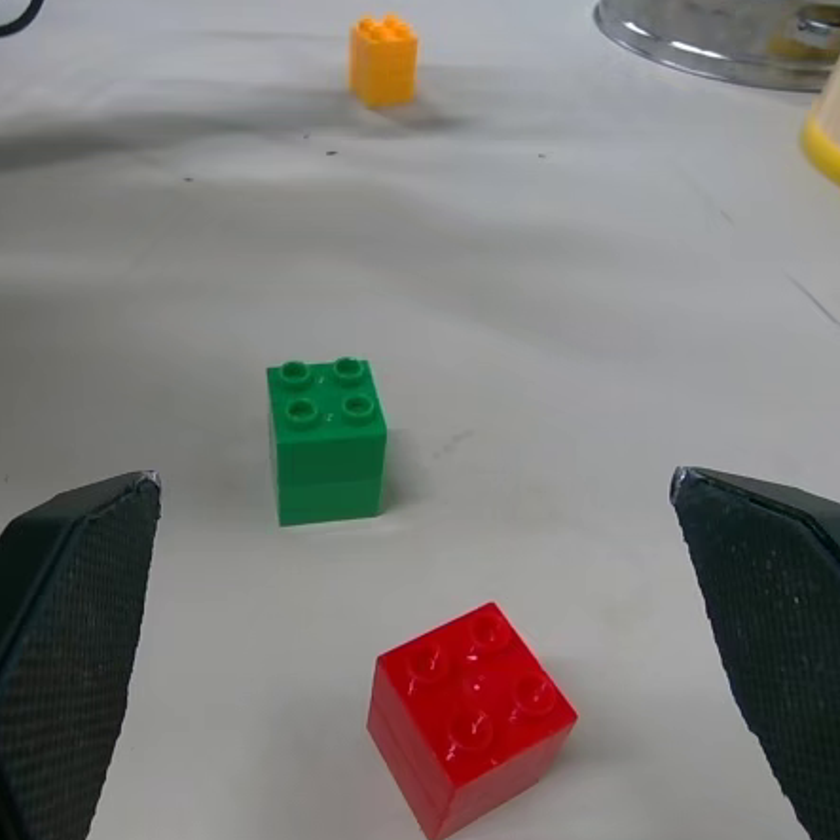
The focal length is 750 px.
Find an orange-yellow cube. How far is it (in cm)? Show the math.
Location: (382, 59)
Edges: (349, 61), (416, 61)
Span in pixels = 416 - 349 = 67 px
Physical span ≈ 3.7 cm
Depth = focal length × physical span / span in pixels = 750 × 3.7 / 67 = 41.4 cm
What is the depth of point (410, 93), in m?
0.431
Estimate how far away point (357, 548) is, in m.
0.211
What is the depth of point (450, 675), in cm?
14.8
